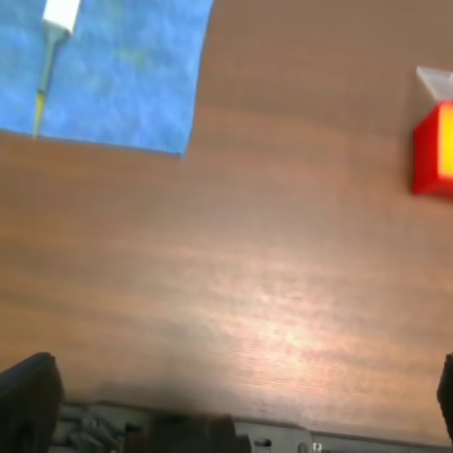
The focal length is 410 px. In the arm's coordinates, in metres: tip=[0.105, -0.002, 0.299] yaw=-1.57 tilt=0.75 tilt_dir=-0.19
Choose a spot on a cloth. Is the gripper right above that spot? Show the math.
Cloth: at (121, 93)
Spot straight below the gripper: (205, 347)
Offset right in the image ≈ -0.104 m
Offset up in the image ≈ 0.260 m
Image right, in the arm's axes = (cos(yaw), sin(yaw)) = (cos(-1.57), sin(-1.57)) = (0.001, -1.000)
Image up, in the arm's axes = (-sin(yaw), cos(yaw)) = (1.000, 0.001)
Move = offset right × image right + offset up × image up = -0.104 × (0.001, -1.000) + 0.260 × (1.000, 0.001) = (0.260, 0.104) m
New position = tip + move = (0.105, -0.002) + (0.260, 0.104) = (0.365, 0.102) m
Length of the move = √(0.260² + 0.104²) = 0.280 m
Lined up (within 0.02 m)? 0.280 ≥ 0.02, so no
